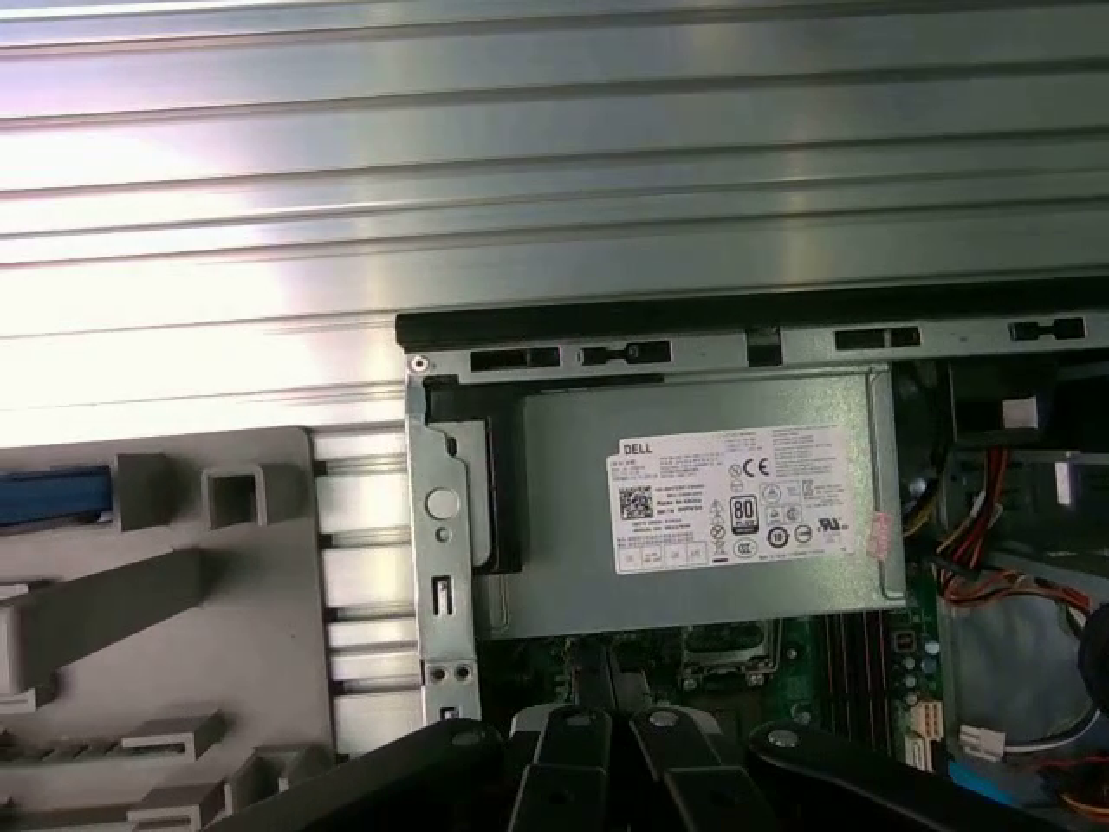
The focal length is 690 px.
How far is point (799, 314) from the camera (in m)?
0.209
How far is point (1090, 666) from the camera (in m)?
0.318
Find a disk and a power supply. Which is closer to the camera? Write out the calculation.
Disk: pixel (51, 496), depth ≈ 28.7 cm
Power supply: pixel (693, 503), depth ≈ 21.6 cm
Comparison: 21.6 < 28.7
Closer: power supply
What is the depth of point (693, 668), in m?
0.350
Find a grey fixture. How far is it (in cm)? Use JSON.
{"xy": [193, 624], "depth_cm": 36.0}
